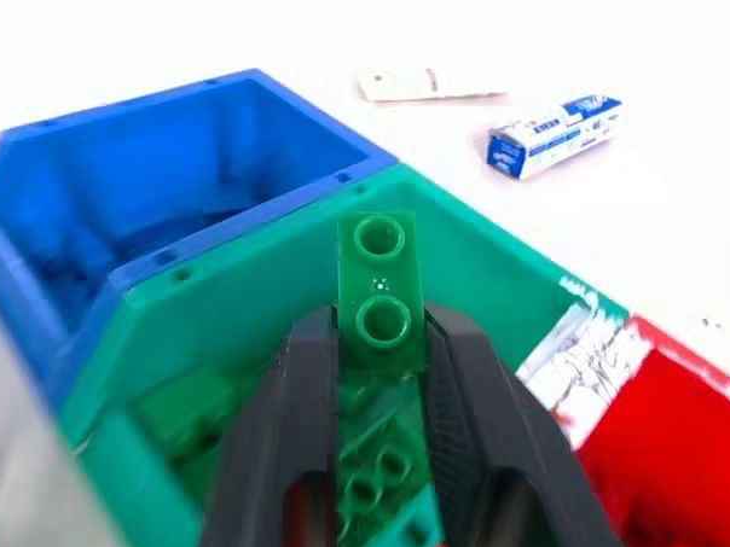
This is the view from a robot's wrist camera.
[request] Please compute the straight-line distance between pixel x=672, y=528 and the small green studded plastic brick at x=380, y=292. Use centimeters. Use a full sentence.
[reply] As the crow flies, pixel x=672, y=528 to the small green studded plastic brick at x=380, y=292 is 17.4 cm.
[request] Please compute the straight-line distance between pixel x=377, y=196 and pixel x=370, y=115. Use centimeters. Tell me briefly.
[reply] As the crow flies, pixel x=377, y=196 to pixel x=370, y=115 is 22.4 cm.
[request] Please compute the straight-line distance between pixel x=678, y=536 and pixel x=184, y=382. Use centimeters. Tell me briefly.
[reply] As the crow flies, pixel x=678, y=536 to pixel x=184, y=382 is 19.7 cm.
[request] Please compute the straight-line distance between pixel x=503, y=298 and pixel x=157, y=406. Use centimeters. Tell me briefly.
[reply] As the crow flies, pixel x=503, y=298 to pixel x=157, y=406 is 14.6 cm.
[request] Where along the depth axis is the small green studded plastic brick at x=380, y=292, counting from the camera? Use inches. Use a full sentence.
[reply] The small green studded plastic brick at x=380, y=292 has a depth from the camera of 3.6 in.
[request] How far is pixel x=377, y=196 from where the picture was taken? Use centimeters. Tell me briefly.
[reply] The depth of pixel x=377, y=196 is 21.7 cm.
